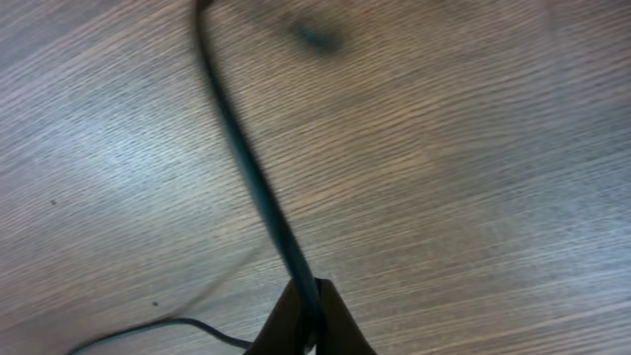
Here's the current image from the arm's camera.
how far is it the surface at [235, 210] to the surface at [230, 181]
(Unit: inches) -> about 0.7 in
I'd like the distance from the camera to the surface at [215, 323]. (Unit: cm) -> about 22.5 cm
